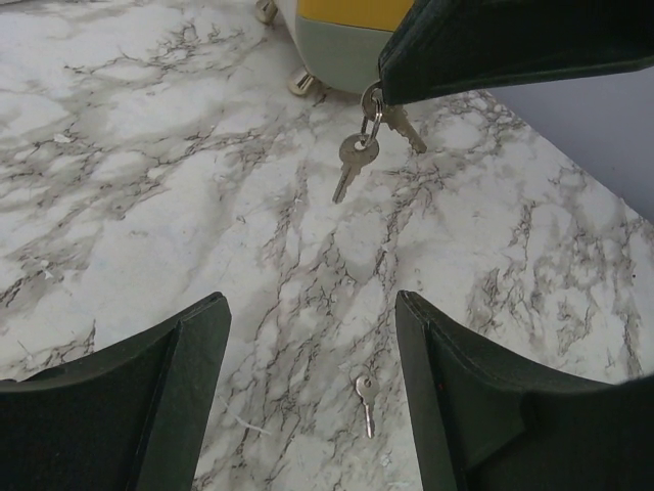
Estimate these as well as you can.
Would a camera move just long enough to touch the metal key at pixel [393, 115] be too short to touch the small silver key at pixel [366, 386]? yes
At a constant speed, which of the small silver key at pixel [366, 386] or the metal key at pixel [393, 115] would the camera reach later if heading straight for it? the small silver key
